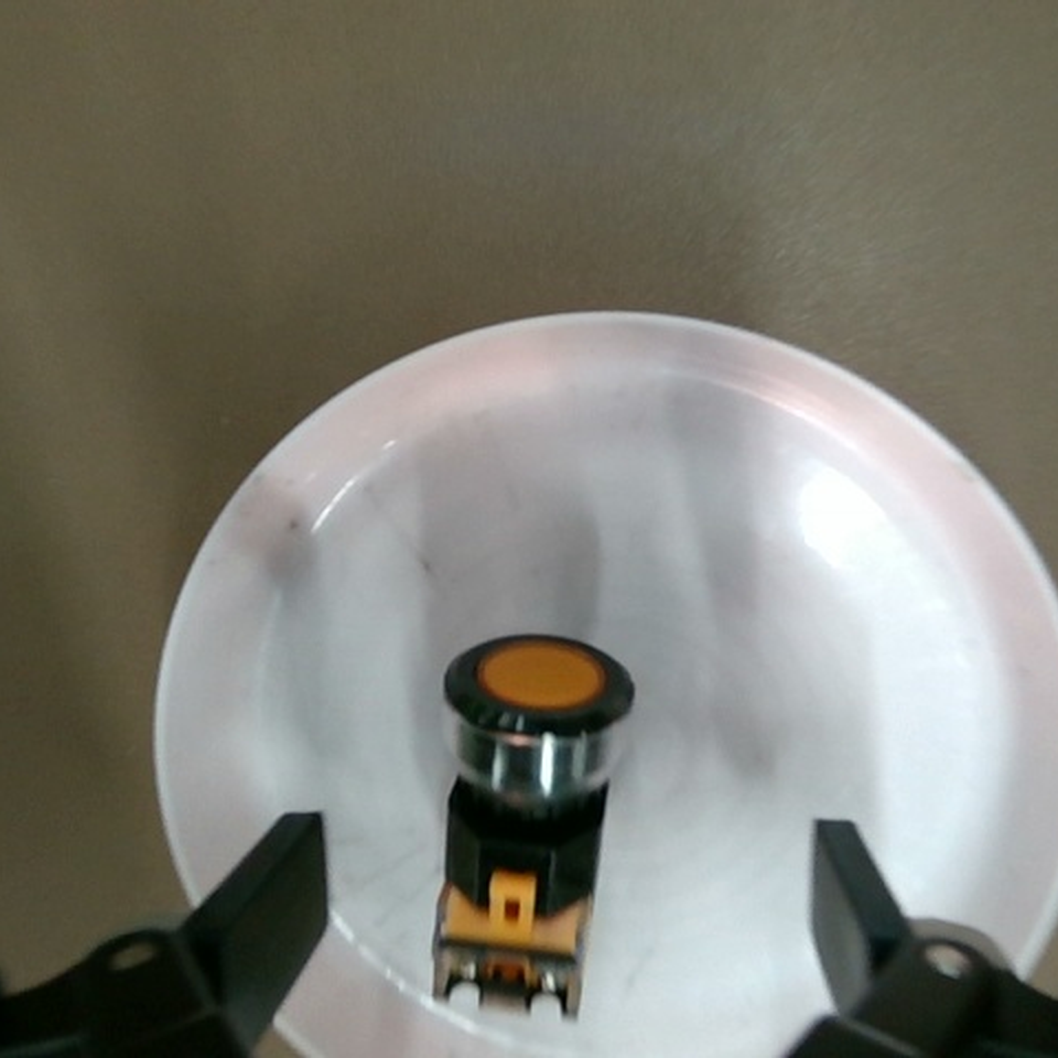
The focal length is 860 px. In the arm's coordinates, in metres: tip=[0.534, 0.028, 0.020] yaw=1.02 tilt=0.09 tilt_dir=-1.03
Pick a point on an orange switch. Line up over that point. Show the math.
Orange switch: pixel (530, 827)
Where the gripper would land: (577, 842)
Error right in the picture ≈ -0.007 m
Error up in the picture ≈ 0.011 m
Picture right, in the arm's axes = (cos(yaw), sin(yaw)) = (cos(1.02), sin(1.02)) = (0.523, 0.852)
Picture up, in the arm's axes = (-sin(yaw), cos(yaw)) = (-0.852, 0.523)
Move = error right × picture right + error up × picture up = -0.007 × (0.523, 0.852) + 0.011 × (-0.852, 0.523) = (-0.013, 0.000) m
Target = tip + move = (0.534, 0.028) + (-0.013, 0.000) = (0.521, 0.028) m
Distance to move = √((-0.013)² + 0.000²) = 0.013 m
Already lined up (within 0.02 m)? 0.013 < 0.02, so yes
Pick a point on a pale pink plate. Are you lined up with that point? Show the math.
Pale pink plate: pixel (871, 598)
Where the gripper would land: (577, 842)
Error right in the picture ≈ 0.057 m
Error up in the picture ≈ 0.044 m
Picture right, in the arm's axes = (cos(yaw), sin(yaw)) = (cos(1.02), sin(1.02)) = (0.523, 0.852)
Picture up, in the arm's axes = (-sin(yaw), cos(yaw)) = (-0.852, 0.523)
Move = error right × picture right + error up × picture up = 0.057 × (0.523, 0.852) + 0.044 × (-0.852, 0.523) = (-0.008, 0.072) m
Target = tip + move = (0.534, 0.028) + (-0.008, 0.072) = (0.526, 0.100) m
Distance to move = √((-0.008)² + 0.072²) = 0.072 m
Lined up (within 0.02 m)? 0.072 ≥ 0.02, so no
